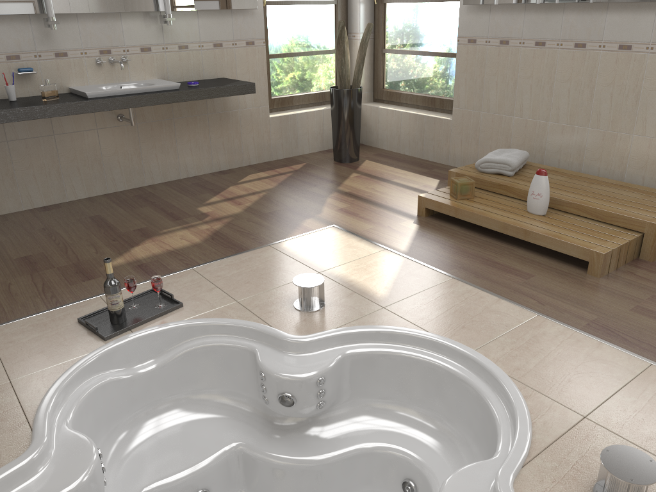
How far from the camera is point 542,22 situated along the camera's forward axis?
3999mm

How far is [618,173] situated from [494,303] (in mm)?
1822

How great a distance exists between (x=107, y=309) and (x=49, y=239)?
115cm

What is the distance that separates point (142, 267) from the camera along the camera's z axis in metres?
3.14

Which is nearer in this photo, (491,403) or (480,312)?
(491,403)

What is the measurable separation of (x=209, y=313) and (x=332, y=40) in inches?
147

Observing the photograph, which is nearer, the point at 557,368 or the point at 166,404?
the point at 557,368

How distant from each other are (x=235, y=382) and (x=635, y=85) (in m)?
3.07

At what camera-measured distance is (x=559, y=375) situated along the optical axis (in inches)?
85.2

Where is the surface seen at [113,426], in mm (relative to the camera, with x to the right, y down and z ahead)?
(-900, 758, 2379)

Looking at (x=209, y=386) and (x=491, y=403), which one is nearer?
(x=491, y=403)

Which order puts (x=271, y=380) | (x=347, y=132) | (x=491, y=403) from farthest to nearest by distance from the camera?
(x=347, y=132)
(x=271, y=380)
(x=491, y=403)

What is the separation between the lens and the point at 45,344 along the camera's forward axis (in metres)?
2.43

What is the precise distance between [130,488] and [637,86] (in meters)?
3.64

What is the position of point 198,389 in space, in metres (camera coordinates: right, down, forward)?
(-0.59, 0.66, 2.60)

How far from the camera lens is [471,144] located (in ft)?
15.6

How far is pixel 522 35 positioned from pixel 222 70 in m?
2.36

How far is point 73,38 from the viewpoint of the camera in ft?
13.0

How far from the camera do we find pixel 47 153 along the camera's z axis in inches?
160

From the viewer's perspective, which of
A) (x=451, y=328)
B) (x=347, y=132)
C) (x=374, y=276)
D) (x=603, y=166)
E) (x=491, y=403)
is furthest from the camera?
(x=347, y=132)

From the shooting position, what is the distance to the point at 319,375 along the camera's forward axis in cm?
230

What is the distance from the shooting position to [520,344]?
2360mm

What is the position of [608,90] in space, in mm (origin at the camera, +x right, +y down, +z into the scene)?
(1855, -1028, 3759)
